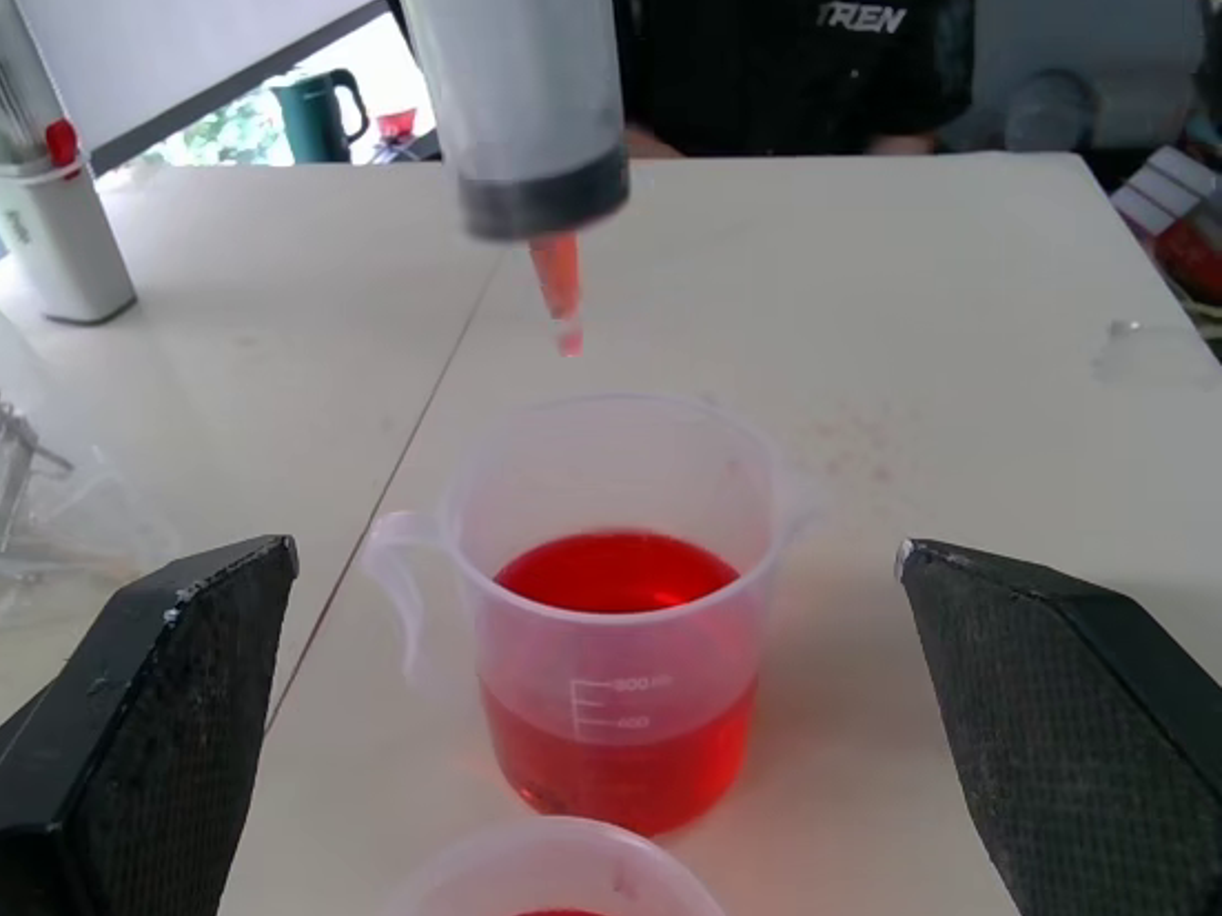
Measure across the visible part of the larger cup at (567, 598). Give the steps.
Real span ≈ 12.5 cm
Opposite edges: (517, 790), (620, 396)
Span in the image = sqrt((620 - 517)^2 + (790 - 396)^2) = 407 px
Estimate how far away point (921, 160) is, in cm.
63.0
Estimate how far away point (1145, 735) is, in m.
0.062
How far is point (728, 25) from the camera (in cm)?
88.5
